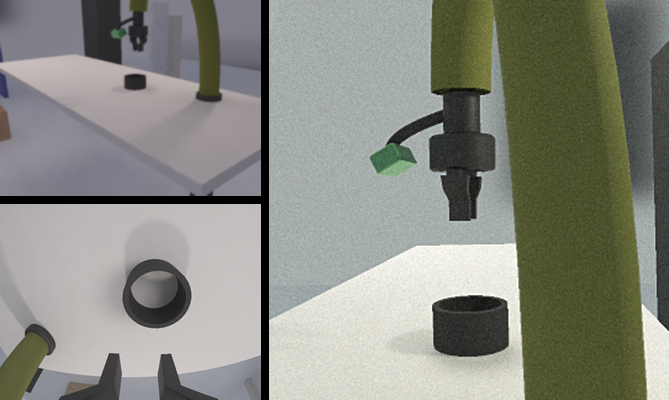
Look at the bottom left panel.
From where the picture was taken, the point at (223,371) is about 155.9 centimeters away.
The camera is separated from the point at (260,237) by 15.6 centimeters.
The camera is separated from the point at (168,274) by 20.8 centimeters.
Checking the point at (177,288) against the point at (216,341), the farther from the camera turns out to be the point at (216,341).
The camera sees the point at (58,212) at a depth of 17.4 centimeters.
